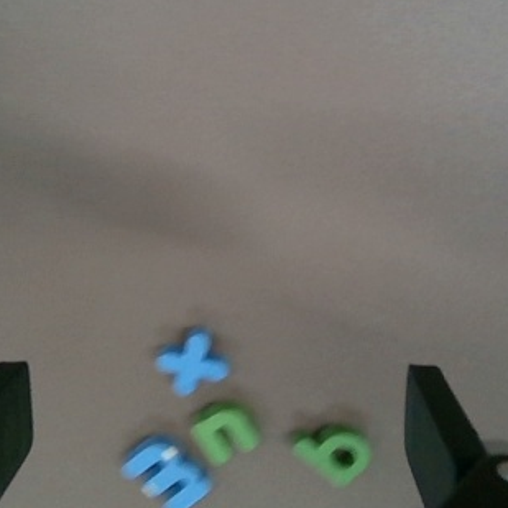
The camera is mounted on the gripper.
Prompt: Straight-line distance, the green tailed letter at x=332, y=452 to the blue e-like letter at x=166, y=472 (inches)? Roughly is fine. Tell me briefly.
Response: Close to 3 inches.

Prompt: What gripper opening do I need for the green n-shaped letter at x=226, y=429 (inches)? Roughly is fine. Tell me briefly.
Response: Around 1 inch, I'd say.

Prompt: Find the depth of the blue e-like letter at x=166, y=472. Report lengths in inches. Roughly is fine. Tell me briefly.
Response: Around 11 inches.

